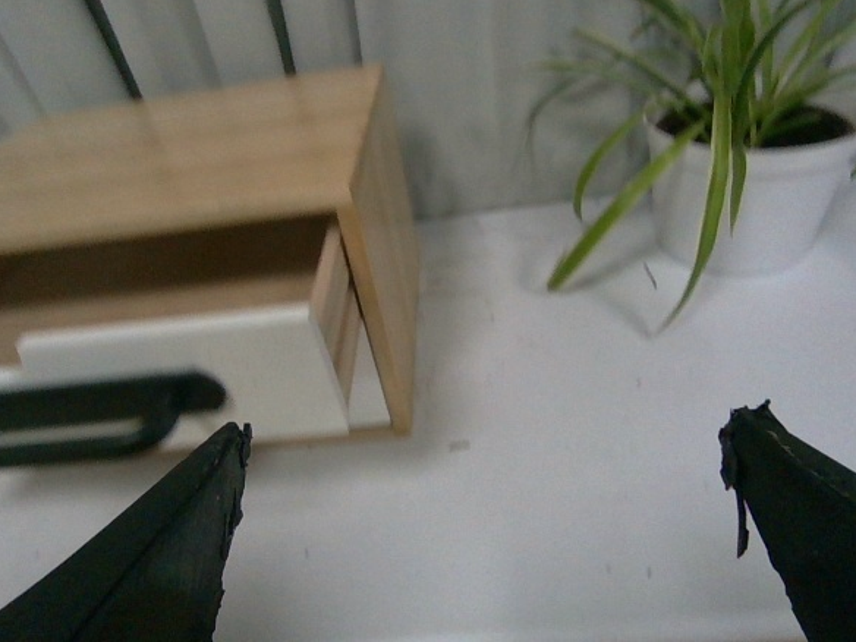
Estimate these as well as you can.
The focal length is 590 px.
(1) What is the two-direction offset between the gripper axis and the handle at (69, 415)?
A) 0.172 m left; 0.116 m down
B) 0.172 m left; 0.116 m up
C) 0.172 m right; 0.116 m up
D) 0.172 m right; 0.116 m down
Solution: A
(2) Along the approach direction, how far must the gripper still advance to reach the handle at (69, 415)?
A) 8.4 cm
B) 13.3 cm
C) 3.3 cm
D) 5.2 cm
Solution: B
